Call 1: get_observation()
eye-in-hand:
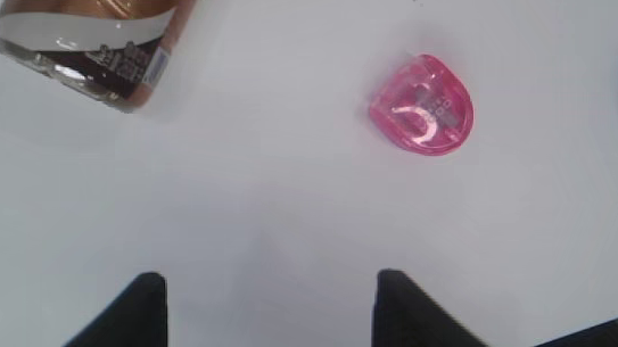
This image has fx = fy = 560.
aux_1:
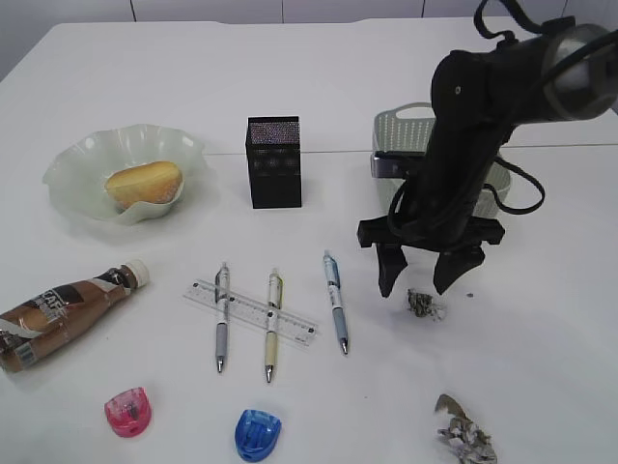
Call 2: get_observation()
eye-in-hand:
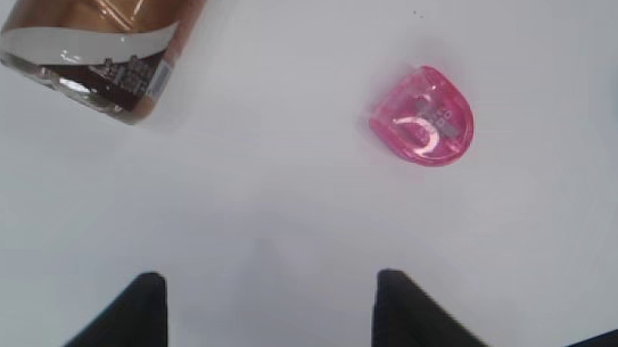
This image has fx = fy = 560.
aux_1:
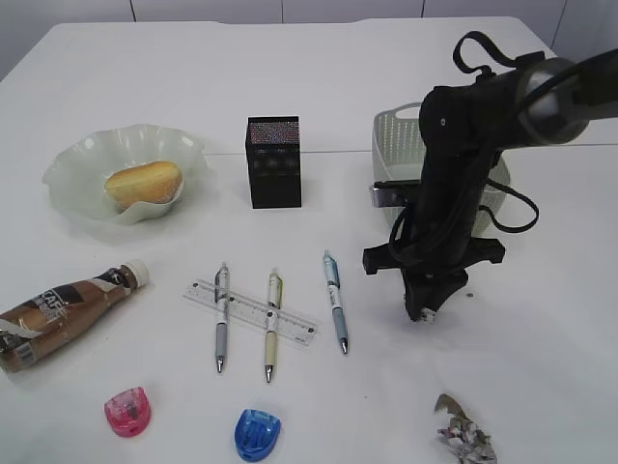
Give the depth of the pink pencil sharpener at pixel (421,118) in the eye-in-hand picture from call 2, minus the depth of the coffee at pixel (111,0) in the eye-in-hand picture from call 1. 63 millimeters
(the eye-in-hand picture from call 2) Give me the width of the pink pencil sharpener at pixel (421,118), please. 42 millimeters
